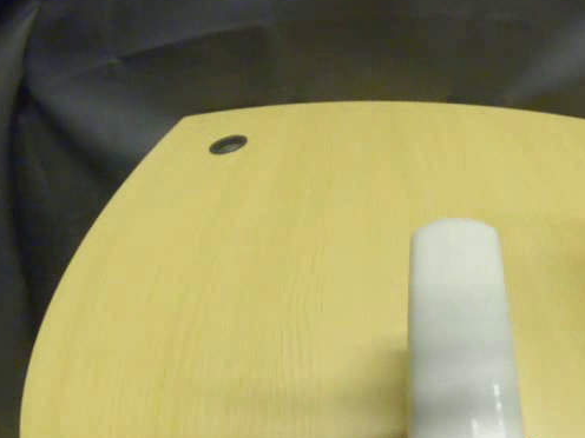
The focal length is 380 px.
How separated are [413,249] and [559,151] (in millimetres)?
448

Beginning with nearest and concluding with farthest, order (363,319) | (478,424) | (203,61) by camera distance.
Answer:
(478,424) < (363,319) < (203,61)

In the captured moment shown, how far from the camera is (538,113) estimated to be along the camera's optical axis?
1.780ft

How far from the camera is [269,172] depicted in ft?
1.537

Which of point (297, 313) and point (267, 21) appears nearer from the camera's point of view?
point (297, 313)

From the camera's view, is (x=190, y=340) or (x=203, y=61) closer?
(x=190, y=340)

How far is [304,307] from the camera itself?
29.4cm

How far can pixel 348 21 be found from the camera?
1.702 ft

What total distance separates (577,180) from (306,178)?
0.339 meters

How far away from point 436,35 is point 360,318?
0.493m

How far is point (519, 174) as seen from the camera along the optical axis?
395mm

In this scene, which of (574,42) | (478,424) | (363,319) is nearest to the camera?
(478,424)

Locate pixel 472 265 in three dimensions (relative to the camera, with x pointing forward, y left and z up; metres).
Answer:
(0.129, -0.067, -0.020)

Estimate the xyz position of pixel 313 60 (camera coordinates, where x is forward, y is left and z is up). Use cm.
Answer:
(57.7, -0.6, 29.0)

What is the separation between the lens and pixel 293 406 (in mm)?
229

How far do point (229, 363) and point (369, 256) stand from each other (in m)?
0.158

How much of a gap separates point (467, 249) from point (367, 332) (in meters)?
0.153

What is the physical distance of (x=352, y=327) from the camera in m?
0.270

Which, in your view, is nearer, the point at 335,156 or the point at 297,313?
the point at 297,313

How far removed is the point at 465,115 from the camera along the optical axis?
542 millimetres

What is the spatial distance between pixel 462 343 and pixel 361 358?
0.504 feet

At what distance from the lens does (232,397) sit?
244 millimetres

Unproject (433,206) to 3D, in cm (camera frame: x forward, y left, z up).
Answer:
(36.6, -14.2, 1.6)
